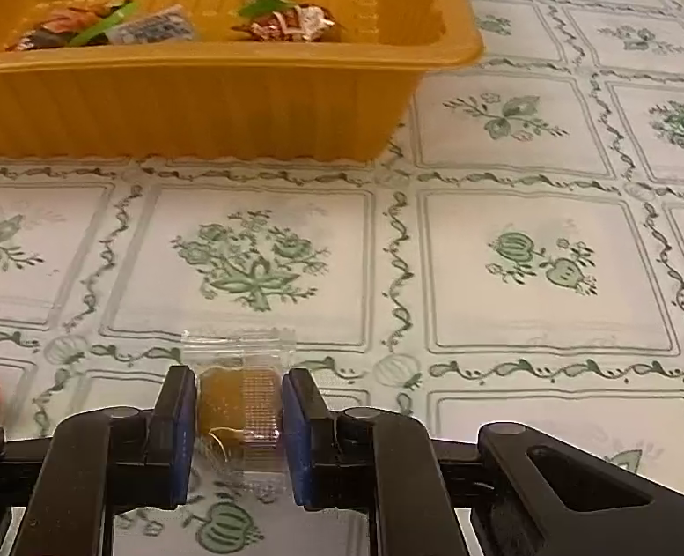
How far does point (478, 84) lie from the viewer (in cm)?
29.7

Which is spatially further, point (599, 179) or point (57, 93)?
point (599, 179)

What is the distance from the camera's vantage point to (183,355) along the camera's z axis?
19.2 centimetres

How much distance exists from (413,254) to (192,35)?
150mm

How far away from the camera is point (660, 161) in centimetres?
26.0

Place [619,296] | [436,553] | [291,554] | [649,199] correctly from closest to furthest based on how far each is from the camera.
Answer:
[436,553], [291,554], [619,296], [649,199]

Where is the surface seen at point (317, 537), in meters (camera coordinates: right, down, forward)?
(-0.004, 0.064, 0.153)

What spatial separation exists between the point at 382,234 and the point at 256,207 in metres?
0.05

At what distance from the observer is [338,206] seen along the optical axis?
23.8 centimetres

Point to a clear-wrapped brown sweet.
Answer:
(240, 406)

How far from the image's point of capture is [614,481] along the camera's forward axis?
7.8cm

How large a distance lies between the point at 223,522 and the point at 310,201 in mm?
123

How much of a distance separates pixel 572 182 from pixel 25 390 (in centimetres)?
21.1

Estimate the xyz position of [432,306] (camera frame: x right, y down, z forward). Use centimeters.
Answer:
(2.8, 0.9, 20.5)

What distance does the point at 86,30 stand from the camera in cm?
28.4

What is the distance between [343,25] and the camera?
0.33 metres

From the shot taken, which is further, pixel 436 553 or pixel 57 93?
pixel 57 93

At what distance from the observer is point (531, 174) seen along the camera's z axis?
0.25 m
